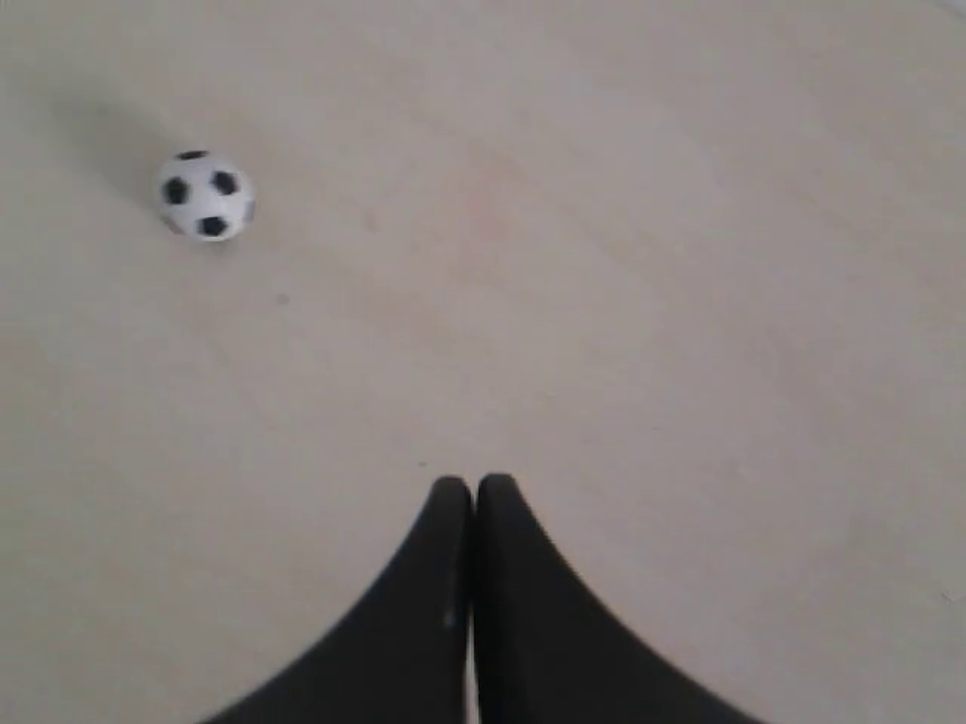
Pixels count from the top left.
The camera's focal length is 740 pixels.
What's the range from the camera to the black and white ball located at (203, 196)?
Approx. 280 mm
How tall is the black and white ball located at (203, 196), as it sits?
Approx. 35 mm
